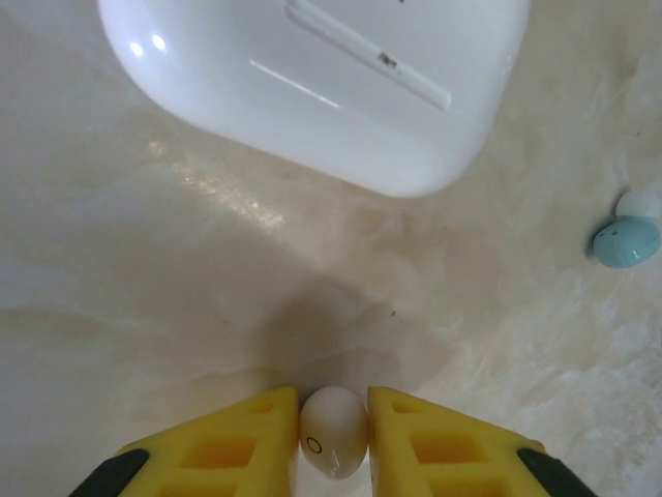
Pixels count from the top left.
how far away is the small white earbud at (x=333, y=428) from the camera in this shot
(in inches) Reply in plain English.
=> The range from the camera to the small white earbud at (x=333, y=428) is 3.3 inches.
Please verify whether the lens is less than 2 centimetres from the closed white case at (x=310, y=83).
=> no
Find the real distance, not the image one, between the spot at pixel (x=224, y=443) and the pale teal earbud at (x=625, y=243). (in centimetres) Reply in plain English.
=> The estimated distance from the pale teal earbud at (x=625, y=243) to the spot at pixel (x=224, y=443) is 12.9 centimetres.
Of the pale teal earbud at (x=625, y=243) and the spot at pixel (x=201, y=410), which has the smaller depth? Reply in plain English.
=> Of the pale teal earbud at (x=625, y=243) and the spot at pixel (x=201, y=410), the camera is closer to the spot at pixel (x=201, y=410).
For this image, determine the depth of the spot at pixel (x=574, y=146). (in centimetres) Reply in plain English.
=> In this image, the depth of the spot at pixel (x=574, y=146) is roughly 11.3 centimetres.
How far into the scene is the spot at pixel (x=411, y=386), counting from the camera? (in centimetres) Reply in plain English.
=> Looking through the camera, the spot at pixel (x=411, y=386) is about 11.3 centimetres away.
